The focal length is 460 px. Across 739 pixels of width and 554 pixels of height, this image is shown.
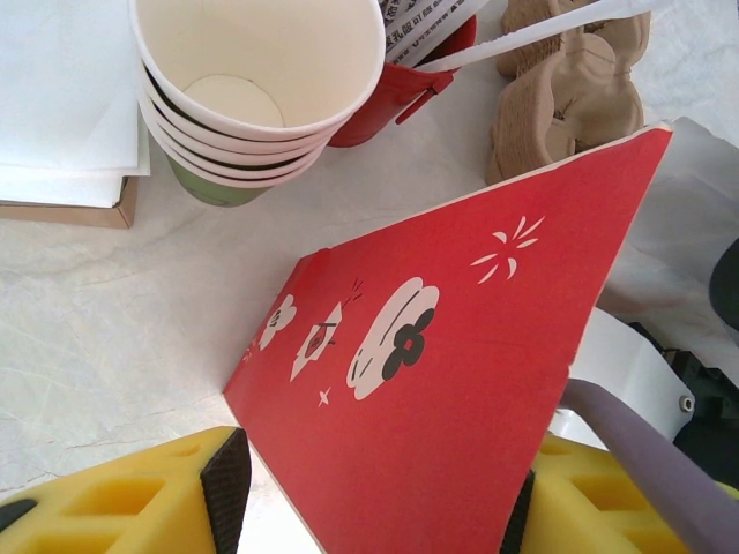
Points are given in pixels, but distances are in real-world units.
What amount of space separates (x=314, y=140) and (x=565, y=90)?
0.26 m

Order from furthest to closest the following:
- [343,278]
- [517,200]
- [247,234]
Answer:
[247,234] > [343,278] > [517,200]

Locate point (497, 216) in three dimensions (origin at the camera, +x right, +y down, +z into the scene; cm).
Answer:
(3.2, -1.5, 11.0)

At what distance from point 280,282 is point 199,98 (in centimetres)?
13.1

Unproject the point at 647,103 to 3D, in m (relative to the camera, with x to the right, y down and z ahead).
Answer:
(0.308, -0.190, 0.486)

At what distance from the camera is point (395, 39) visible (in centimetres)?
27.7

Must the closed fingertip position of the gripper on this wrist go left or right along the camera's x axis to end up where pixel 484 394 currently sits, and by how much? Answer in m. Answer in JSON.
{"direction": "right", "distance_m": 0.021}

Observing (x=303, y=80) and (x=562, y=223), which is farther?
(x=303, y=80)

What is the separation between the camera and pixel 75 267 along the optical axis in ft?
0.91

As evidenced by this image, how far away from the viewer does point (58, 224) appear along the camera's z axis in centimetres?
27.4

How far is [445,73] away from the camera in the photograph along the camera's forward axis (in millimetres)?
252

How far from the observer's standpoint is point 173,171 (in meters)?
0.28

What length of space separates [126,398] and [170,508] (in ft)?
0.84

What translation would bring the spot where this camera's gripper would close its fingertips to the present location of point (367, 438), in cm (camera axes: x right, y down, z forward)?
(0.0, 0.2, 1.3)

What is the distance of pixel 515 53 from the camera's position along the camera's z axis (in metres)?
0.37

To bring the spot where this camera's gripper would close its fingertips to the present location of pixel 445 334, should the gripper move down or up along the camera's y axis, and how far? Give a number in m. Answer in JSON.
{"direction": "up", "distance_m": 0.023}

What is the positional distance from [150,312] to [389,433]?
0.24 meters

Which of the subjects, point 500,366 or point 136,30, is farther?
point 136,30

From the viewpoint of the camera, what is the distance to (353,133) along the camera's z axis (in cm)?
32.2

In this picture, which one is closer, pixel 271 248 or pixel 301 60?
pixel 301 60

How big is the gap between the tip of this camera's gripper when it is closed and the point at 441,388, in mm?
20

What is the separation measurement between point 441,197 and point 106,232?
0.818ft

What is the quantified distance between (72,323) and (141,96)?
0.541 feet

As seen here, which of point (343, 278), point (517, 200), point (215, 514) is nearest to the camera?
point (215, 514)

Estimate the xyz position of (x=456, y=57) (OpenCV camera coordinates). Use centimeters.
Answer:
(5.0, -11.8, 24.0)

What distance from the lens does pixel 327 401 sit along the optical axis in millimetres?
137

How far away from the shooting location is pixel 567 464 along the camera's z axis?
2.81 inches
